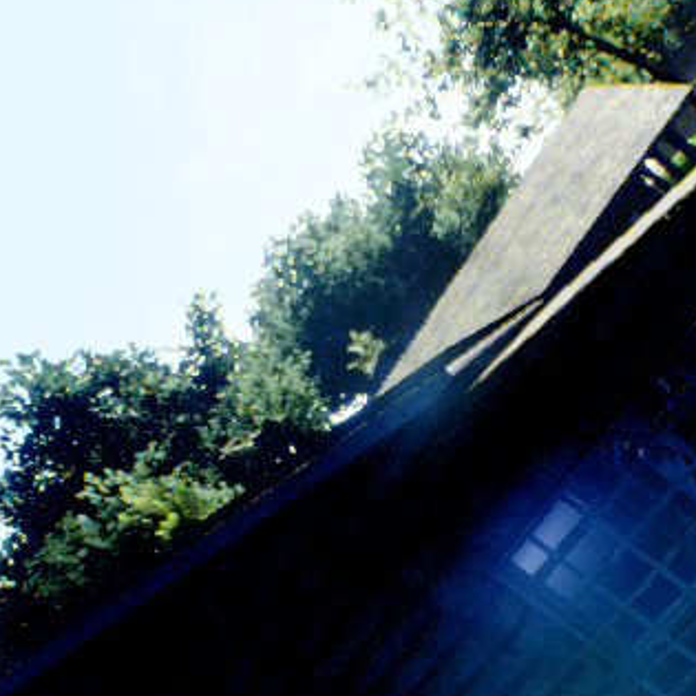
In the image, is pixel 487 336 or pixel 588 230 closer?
pixel 487 336

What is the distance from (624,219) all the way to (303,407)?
142ft

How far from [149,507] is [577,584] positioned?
29082 mm

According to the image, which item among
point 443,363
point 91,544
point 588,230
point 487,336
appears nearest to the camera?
point 443,363

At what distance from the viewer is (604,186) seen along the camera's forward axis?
43.8 feet

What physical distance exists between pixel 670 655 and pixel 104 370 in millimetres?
47038

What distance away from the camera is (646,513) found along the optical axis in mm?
4678

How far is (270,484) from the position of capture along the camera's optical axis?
429cm

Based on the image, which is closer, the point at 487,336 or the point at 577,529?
the point at 577,529

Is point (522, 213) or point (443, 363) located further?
point (522, 213)

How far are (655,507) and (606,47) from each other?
43.4 metres

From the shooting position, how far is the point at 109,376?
48465 millimetres

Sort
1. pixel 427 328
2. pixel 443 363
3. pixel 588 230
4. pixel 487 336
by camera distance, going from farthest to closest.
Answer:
pixel 427 328 → pixel 588 230 → pixel 487 336 → pixel 443 363

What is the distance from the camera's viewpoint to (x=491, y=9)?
40.0m

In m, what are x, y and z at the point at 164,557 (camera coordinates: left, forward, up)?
(1.14, 4.58, -1.35)

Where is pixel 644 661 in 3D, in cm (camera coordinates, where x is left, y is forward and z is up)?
(-222, 477, -236)

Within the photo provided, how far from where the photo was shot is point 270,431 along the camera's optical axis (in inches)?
1907

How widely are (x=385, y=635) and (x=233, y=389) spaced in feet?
150

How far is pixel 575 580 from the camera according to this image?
11.4m

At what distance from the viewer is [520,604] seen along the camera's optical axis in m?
4.55

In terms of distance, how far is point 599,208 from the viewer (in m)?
13.0

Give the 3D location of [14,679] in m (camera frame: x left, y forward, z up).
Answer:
(2.34, 5.19, -2.38)

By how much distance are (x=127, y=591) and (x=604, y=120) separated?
1421cm
